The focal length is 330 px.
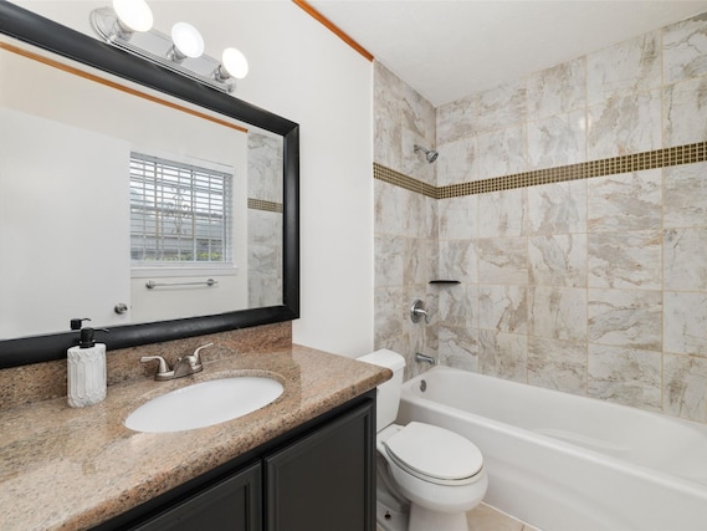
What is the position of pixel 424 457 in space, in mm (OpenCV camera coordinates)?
(300, 813, 1415)

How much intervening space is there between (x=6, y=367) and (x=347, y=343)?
132 centimetres

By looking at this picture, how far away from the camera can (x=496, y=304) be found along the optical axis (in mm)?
2332

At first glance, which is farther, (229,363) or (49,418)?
(229,363)

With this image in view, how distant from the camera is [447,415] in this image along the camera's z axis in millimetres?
1777

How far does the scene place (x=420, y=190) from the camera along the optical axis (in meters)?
2.42

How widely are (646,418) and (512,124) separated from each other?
6.24 feet

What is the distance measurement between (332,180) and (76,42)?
3.51 feet

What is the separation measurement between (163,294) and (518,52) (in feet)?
7.42

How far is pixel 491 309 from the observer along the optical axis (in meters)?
2.35

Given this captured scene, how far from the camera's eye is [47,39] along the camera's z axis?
0.86 metres

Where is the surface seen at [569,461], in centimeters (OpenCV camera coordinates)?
(94, 85, 145)

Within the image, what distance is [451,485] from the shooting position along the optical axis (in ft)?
4.20

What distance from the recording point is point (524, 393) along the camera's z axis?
217cm

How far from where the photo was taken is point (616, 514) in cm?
136

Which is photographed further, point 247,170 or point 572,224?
point 572,224

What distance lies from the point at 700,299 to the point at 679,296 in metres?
0.08

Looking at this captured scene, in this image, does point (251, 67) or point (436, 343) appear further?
point (436, 343)

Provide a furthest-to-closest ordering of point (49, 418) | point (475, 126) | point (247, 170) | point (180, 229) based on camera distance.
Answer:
point (475, 126), point (247, 170), point (180, 229), point (49, 418)

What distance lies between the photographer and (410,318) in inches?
90.5

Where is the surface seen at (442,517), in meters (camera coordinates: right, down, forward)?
(0.37, 1.06, 1.40)

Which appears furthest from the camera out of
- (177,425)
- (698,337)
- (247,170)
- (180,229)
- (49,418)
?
(698,337)

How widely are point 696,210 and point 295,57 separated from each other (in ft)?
7.03
